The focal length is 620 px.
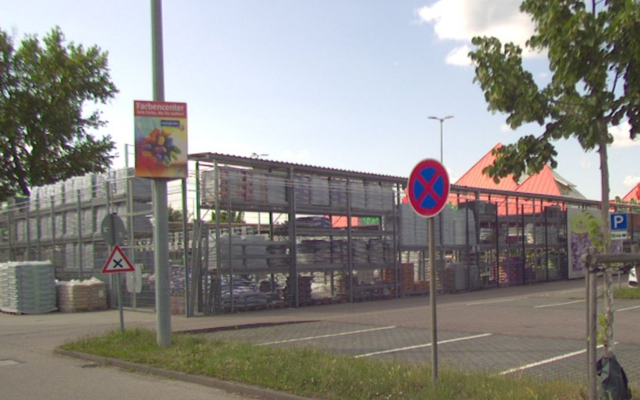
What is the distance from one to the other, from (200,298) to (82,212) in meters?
6.44

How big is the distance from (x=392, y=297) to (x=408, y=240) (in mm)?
2383

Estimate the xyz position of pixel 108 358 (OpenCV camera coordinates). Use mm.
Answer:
(-3224, 2390, 9852)

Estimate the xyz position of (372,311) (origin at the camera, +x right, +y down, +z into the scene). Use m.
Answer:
(1.63, 3.29, 18.57)

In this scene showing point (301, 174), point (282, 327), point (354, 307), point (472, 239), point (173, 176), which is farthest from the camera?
point (472, 239)

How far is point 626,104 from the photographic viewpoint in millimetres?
5207

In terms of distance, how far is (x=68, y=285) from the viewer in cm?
2141

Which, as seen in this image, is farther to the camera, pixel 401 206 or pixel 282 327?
pixel 401 206

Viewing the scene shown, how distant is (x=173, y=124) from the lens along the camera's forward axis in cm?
1067

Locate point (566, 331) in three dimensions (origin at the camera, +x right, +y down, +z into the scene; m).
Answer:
(4.95, 2.56, 11.87)

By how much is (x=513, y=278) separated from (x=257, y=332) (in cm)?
2023

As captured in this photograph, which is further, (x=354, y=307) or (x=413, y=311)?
(x=354, y=307)

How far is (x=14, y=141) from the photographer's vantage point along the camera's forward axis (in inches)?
2330

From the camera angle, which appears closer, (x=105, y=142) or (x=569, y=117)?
(x=569, y=117)

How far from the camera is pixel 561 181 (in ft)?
196

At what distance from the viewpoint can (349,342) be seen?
11.2 m

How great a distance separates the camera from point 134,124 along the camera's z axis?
10557 mm

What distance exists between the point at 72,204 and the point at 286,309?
34.3 ft

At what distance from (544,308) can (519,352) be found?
9291 millimetres

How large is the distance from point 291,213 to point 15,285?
8921 mm

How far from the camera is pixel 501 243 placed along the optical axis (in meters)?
29.3

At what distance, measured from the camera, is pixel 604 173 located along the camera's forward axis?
5075 millimetres

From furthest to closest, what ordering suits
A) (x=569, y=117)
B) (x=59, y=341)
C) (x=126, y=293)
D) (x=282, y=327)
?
(x=126, y=293), (x=282, y=327), (x=59, y=341), (x=569, y=117)
